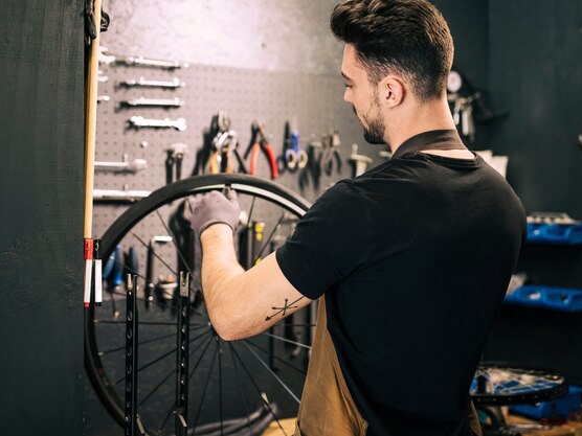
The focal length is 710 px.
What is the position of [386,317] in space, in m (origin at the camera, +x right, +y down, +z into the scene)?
(0.20, 0.21, 1.47)

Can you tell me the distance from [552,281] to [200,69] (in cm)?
233

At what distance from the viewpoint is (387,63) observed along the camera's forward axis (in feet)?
5.14

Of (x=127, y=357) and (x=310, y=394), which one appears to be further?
(x=127, y=357)

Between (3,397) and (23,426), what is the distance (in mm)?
72

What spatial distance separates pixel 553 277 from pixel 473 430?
2.62 metres

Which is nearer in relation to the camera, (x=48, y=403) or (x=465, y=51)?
(x=48, y=403)

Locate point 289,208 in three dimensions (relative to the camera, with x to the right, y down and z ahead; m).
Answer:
(-0.01, -0.04, 2.77)

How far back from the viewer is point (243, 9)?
148 inches

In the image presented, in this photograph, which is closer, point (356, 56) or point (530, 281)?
point (356, 56)

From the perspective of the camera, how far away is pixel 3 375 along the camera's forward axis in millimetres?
1409

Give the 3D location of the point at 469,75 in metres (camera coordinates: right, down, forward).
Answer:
(1.14, -0.91, 4.51)

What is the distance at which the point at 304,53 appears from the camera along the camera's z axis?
3.93m

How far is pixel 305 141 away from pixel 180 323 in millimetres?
2161

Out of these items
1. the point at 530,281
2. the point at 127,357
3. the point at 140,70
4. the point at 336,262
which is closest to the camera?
the point at 336,262

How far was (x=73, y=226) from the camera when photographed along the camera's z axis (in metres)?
1.47

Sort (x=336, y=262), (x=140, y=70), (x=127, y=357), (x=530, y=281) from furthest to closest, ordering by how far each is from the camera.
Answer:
(x=530, y=281)
(x=140, y=70)
(x=127, y=357)
(x=336, y=262)

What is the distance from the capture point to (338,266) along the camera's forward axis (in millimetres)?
1441

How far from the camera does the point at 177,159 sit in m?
3.48

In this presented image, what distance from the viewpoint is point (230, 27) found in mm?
3729

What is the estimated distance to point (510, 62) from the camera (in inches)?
175

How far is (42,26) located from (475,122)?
3.56 m

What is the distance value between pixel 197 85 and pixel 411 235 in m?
2.40
